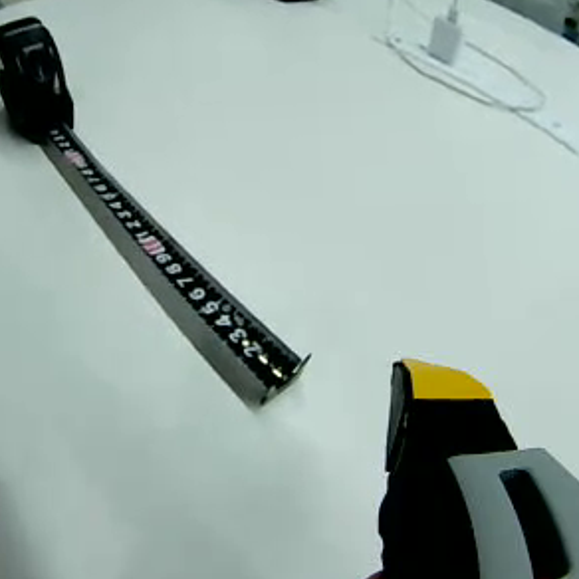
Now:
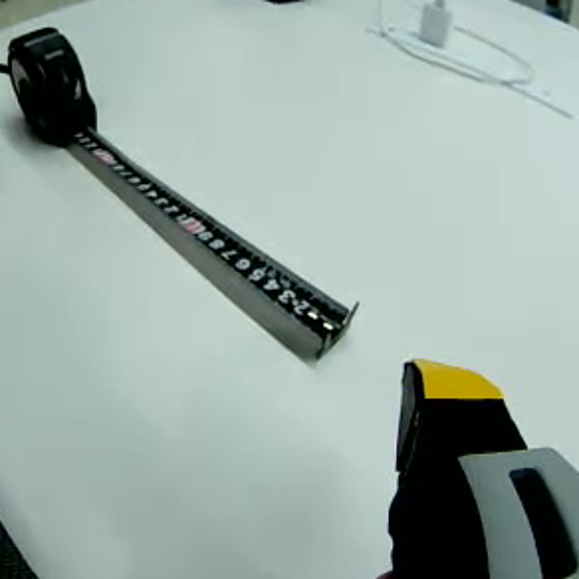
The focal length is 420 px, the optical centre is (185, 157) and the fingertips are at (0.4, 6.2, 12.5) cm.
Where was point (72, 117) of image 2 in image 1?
[48, 114]
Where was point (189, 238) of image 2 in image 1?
[146, 259]
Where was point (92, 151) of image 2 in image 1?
[64, 151]
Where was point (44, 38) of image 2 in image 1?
[26, 29]
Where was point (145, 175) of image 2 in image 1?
[113, 183]
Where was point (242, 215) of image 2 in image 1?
[208, 236]
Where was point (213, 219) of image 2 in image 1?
[173, 240]
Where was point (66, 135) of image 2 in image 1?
[41, 131]
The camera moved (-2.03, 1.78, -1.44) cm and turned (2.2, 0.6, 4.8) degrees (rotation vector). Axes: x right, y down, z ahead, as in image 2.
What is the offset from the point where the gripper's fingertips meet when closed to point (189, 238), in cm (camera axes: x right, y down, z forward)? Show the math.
In image 1: (146, 259)
Lens distortion: small
With the camera's turn undone = (146, 259) rotated by (-2.2, -0.6, -4.8) degrees = (151, 279)
Disparity in y = 279 - 238 = 41 px
Pixels from centre = 279 - 157 = 122 px
Depth = (focal length * move down - pixels from centre * move ahead) / disparity = (420 * 1.78 - 122 * (-1.44)) / 41 = (747.6 - (-175.68)) / 41 = 923.28 / 41 = 22.5 cm
Right of the camera = (x - centre x) * depth / focal length = (189 - 185) * 22.5 / 420 = 0.2 cm
Down from the camera = (y - centre y) * depth / focal length = (238 - 157) * 22.5 / 420 = 4.3 cm
Offset = (right, down, depth) - fingertips = (0.2, 4.3, 22.5) - (0.4, 6.2, 12.5) = (-0.2, -1.9, 10.0) cm
Between the fingers? no
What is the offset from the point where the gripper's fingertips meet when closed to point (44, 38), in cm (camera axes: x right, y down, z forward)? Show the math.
In image 1: (26, 29)
Lens distortion: too large to triangulate
Depth ~ 31.0 cm
Right of the camera ~ -11.1 cm
Down from the camera ~ -9.4 cm
Offset = (right, down, depth) - fingertips = (-11.1, -9.4, 31.0) - (0.4, 6.2, 12.5) = (-11.5, -15.6, 18.5) cm
Between the fingers? no
